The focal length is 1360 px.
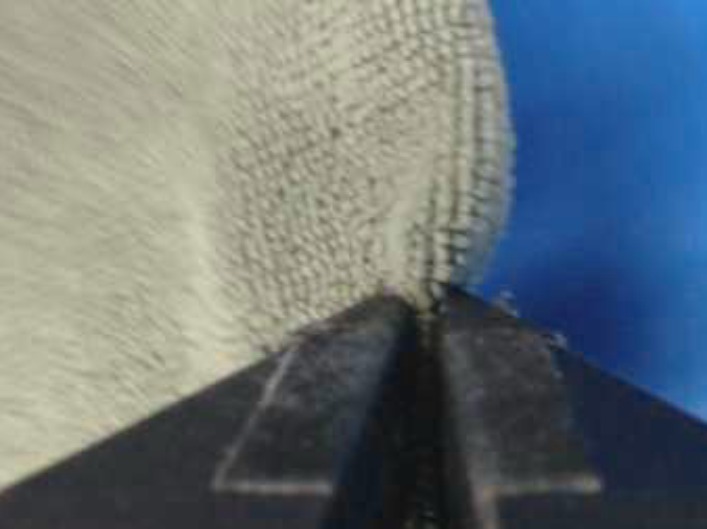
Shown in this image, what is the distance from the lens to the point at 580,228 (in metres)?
0.201

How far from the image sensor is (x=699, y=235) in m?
0.199

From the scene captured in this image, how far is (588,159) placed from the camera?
201 millimetres

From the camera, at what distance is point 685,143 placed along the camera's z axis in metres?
0.199

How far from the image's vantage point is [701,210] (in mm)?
199

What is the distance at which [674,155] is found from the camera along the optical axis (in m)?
0.199

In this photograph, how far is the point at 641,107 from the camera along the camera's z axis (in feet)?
0.656

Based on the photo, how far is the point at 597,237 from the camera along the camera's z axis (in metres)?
0.201
